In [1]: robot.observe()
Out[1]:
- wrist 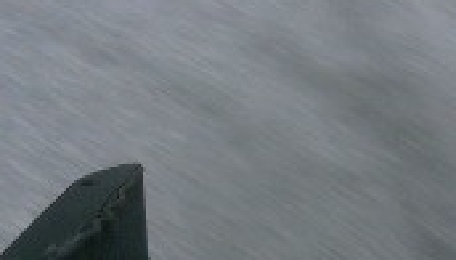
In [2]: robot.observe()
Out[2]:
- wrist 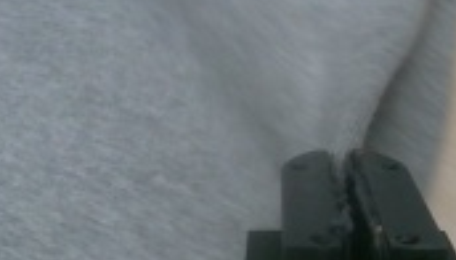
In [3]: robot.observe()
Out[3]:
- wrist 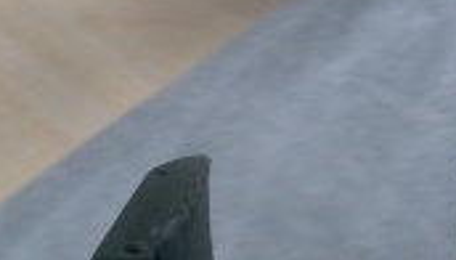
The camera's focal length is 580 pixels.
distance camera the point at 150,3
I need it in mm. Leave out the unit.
296
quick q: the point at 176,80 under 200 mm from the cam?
No
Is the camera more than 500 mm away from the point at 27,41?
No
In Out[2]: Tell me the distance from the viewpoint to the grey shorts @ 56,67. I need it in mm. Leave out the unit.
164
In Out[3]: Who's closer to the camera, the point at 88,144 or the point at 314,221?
point at 314,221
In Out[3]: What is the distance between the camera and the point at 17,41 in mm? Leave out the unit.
292
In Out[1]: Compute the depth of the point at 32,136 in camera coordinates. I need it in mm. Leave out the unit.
172
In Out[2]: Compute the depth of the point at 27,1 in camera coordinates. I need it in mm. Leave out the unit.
178
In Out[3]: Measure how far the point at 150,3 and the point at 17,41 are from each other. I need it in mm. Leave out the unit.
66
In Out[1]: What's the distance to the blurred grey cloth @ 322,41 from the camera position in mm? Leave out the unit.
170
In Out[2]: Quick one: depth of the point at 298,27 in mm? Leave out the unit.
160
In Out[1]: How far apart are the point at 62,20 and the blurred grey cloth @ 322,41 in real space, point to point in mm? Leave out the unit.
87
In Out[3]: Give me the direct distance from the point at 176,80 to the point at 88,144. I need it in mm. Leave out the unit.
46
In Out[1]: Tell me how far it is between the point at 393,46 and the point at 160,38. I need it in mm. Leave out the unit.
71
